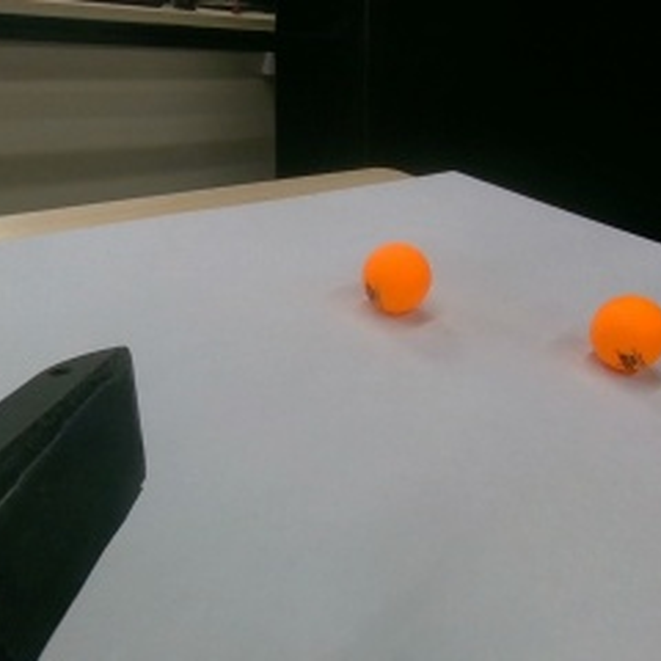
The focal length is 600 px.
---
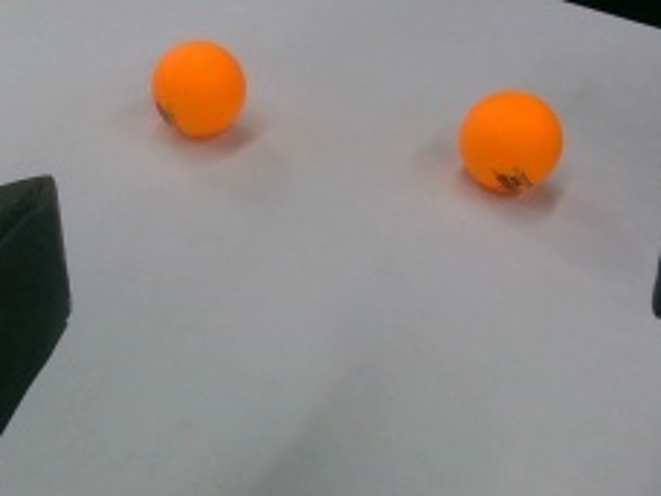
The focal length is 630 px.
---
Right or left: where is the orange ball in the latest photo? left
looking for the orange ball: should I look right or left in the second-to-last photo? right
